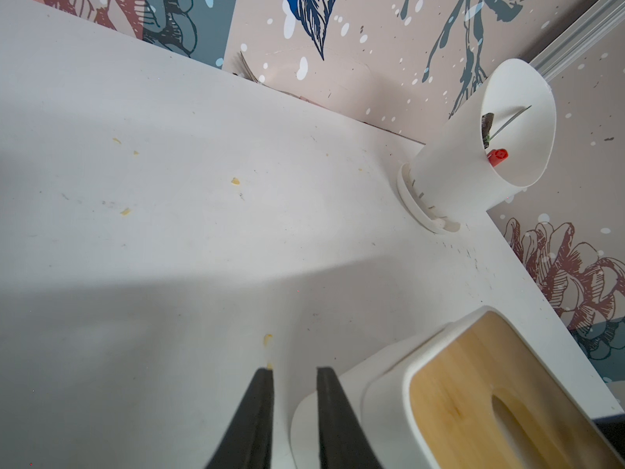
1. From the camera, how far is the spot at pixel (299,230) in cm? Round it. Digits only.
24
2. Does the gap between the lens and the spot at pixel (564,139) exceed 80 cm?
no
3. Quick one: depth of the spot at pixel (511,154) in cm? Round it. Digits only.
36
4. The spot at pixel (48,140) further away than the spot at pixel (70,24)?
no
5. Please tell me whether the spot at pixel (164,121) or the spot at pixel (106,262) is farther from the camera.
spot at pixel (164,121)
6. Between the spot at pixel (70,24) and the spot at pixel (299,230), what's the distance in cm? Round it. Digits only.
25
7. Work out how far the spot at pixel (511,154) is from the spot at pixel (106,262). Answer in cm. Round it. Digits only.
44
